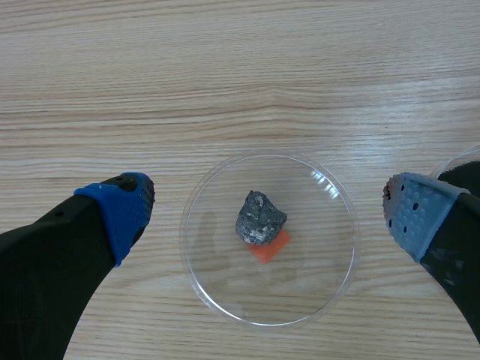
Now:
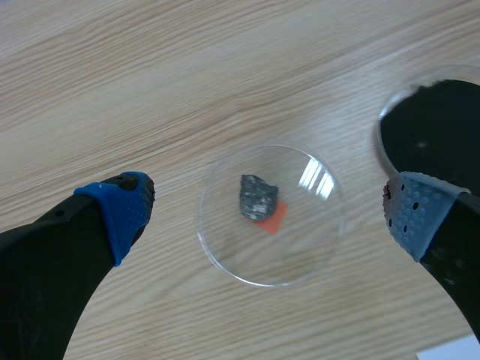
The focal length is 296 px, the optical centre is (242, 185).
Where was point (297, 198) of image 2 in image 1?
[304, 233]
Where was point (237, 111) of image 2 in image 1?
[272, 105]
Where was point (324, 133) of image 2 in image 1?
[362, 169]
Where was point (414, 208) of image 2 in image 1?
on the gripper
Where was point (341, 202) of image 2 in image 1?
[352, 256]
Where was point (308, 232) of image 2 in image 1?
[302, 277]
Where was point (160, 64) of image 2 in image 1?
[203, 14]
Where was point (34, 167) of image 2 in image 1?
[29, 89]
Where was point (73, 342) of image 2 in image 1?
hidden
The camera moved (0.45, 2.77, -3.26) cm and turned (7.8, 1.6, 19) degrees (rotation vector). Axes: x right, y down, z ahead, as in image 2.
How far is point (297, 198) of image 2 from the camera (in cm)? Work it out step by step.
Match in image 1: (304, 233)
Lens distortion: small
Without the rotation = (304, 233) rotated by (-7.8, -1.6, -19) degrees = (316, 252)
Parallax in y = 252 - 198 = 54 px
Pixels from centre = 252 - 185 = 67 px
Depth = (focal length × move down - pixels from centre × move ahead) / parallax = (296 × 2.77 - 67 × (-3.26)) / 54 = (819.92 - (-218.42)) / 54 = 1038.34 / 54 = 19.2 cm
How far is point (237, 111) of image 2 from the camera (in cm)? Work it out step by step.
Match in image 1: (272, 105)
Lens distortion: small
Without the rotation = (272, 105) rotated by (-7.8, -1.6, -19) degrees = (243, 142)
Parallax in y = 142 - 111 = 31 px
Pixels from centre = 142 - 185 = -43 px
Depth = (focal length × move down - pixels from centre × move ahead) / parallax = (296 × 2.77 - (-43) × (-3.26)) / 31 = (819.92 - 140.18) / 31 = 679.74 / 31 = 21.9 cm
